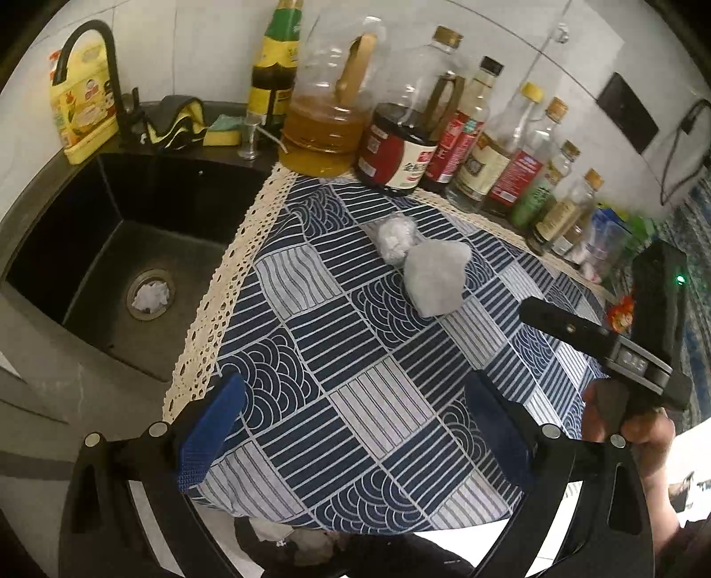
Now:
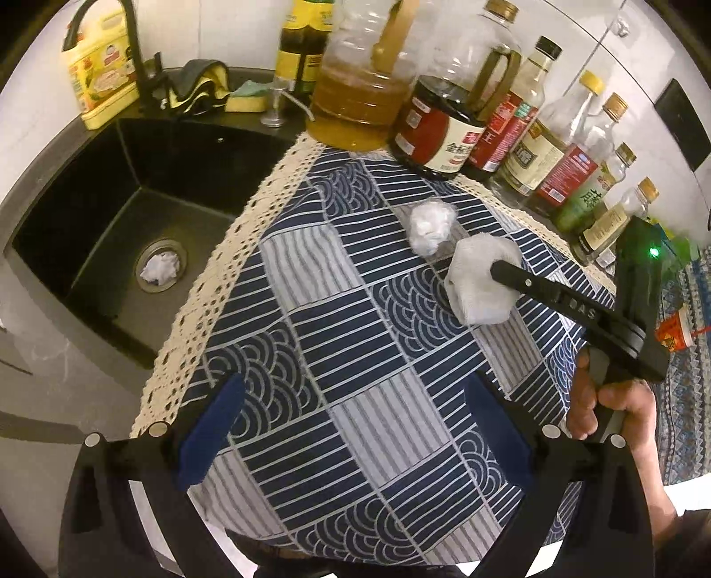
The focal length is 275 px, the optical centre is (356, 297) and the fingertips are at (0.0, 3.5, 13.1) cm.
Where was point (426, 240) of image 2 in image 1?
[395, 251]
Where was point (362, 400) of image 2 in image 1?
[355, 387]
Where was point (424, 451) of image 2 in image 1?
[413, 425]
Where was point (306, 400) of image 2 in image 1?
[308, 391]
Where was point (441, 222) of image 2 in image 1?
[405, 235]
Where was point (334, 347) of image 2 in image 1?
[326, 345]
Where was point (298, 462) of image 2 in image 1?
[308, 445]
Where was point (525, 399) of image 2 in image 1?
[495, 375]
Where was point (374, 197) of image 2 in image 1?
[344, 217]
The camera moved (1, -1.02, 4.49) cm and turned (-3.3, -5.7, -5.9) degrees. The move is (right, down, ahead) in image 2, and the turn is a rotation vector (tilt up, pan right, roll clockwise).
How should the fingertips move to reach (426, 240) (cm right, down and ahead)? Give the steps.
In image 1: (395, 251)
Lens distortion: small
With the camera's turn undone = (395, 251) rotated by (3.3, 5.7, 5.9) degrees = (430, 239)
Disparity in x = 430 - 426 = 4 px, too small to triangulate
Estimated depth ≈ 24.0 cm
Right of the camera ≈ 6.3 cm
Down from the camera ≈ -5.2 cm
From the fingertips = (right, down, depth) - fingertips = (6.3, -5.2, 24.0) - (0.0, 3.5, 13.1) = (6.3, -8.7, 10.9) cm
Would the fingertips close on that exact spot? no
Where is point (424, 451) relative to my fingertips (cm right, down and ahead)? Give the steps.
In image 1: (413, 425)
Lens distortion: too large to triangulate
Estimated depth ≈ 18.6 cm
Right of the camera ≈ 5.3 cm
Down from the camera ≈ 12.1 cm
From the fingertips = (right, down, depth) - fingertips = (5.3, 12.1, 18.6) - (0.0, 3.5, 13.1) = (5.3, 8.6, 5.5) cm
Would the fingertips close on that exact spot? no
